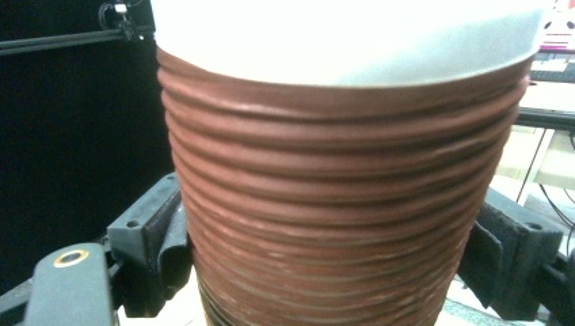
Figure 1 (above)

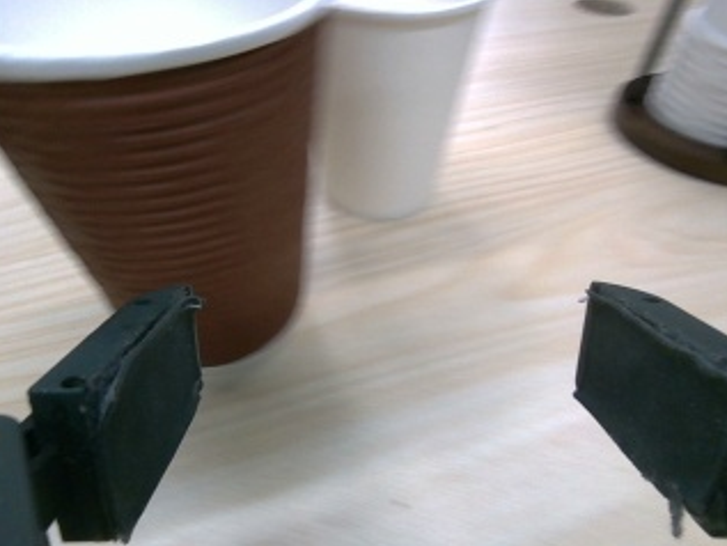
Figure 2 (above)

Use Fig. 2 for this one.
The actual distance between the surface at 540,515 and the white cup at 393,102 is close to 5.4 inches.
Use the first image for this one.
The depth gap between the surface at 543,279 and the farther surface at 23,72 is 23.9 inches.
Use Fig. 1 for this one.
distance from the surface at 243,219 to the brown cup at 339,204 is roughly 0.7 inches
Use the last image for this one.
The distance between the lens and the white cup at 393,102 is 6.9 inches.
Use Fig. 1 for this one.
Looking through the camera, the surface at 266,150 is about 1.8 inches away.
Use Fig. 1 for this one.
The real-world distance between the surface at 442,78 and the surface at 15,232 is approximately 39.6 inches.
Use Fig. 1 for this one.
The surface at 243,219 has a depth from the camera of 2.1 inches.
